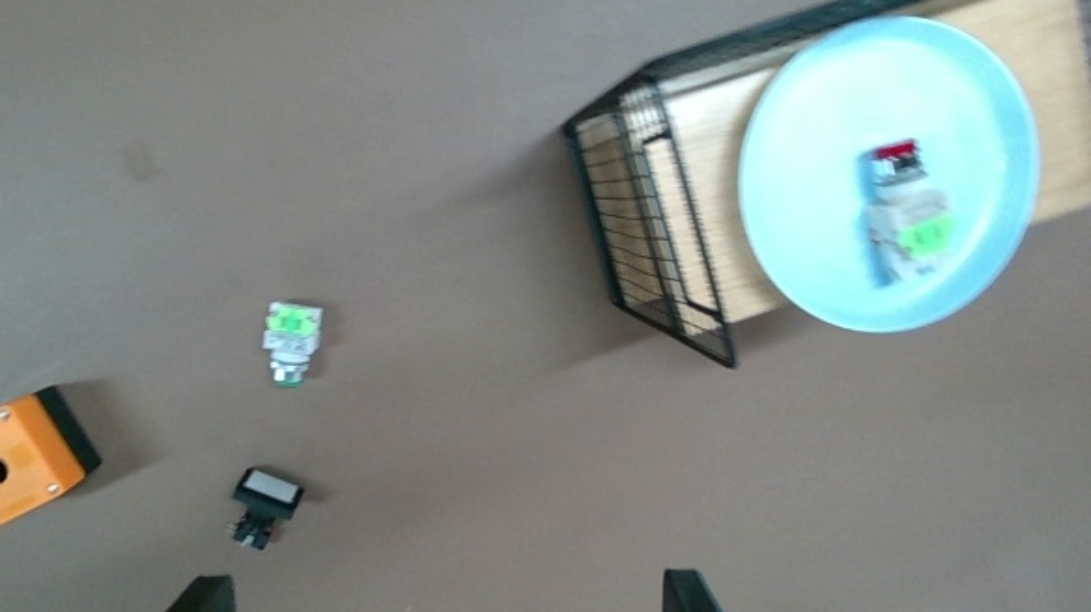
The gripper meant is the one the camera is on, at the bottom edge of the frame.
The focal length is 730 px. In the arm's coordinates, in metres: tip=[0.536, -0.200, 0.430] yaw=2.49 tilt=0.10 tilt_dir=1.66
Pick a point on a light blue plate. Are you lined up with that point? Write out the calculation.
Light blue plate: pixel (880, 83)
Where the gripper would land: (450, 306)
Offset right in the picture ≈ 0.262 m
Offset up in the picture ≈ 0.152 m
Picture right, in the arm's axes = (cos(yaw), sin(yaw)) = (cos(2.49), sin(2.49)) = (-0.795, 0.606)
Picture up, in the arm's axes = (-sin(yaw), cos(yaw)) = (-0.606, -0.795)
Move = offset right × picture right + offset up × picture up = 0.262 × (-0.795, 0.606) + 0.152 × (-0.606, -0.795) = (-0.300, 0.038) m
Target = tip + move = (0.536, -0.200) + (-0.300, 0.038) = (0.236, -0.162) m
Distance to move = √((-0.300)² + 0.038²) = 0.302 m
Lined up (within 0.02 m)? 0.302 ≥ 0.02, so no
